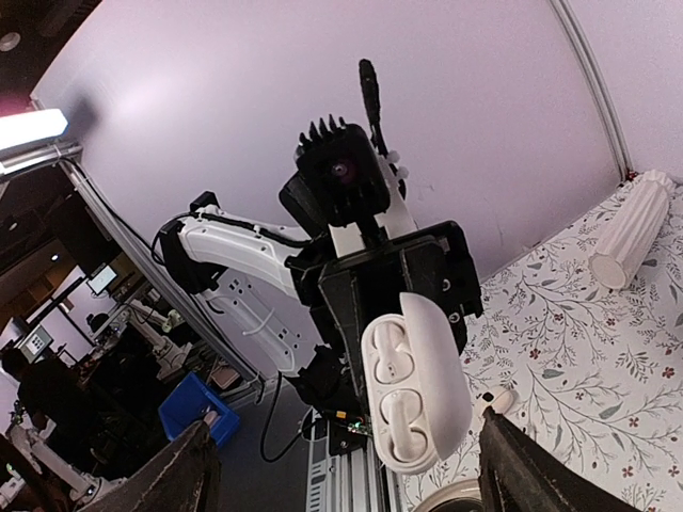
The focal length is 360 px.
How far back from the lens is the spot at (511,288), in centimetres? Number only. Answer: 62.4
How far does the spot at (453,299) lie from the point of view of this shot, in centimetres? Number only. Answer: 20.5
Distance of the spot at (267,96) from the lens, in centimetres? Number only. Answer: 61.5
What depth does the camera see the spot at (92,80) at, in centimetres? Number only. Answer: 57.6
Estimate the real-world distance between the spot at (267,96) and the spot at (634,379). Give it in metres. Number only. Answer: 0.727
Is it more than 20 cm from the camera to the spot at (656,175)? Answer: yes
